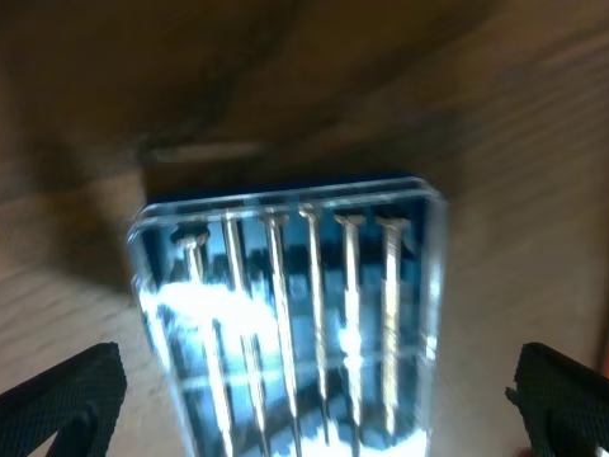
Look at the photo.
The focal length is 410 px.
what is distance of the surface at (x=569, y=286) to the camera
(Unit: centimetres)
It's about 12.8 centimetres away.
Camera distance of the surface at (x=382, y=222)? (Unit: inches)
It's roughly 4.3 inches from the lens.
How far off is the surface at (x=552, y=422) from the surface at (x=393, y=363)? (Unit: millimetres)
Straight line: 54 millimetres.
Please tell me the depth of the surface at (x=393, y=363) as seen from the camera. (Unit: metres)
It's roughly 0.131 metres from the lens.
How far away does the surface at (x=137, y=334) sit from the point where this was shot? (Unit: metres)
Somewhere near 0.117 metres.
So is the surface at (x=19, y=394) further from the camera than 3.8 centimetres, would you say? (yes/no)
yes
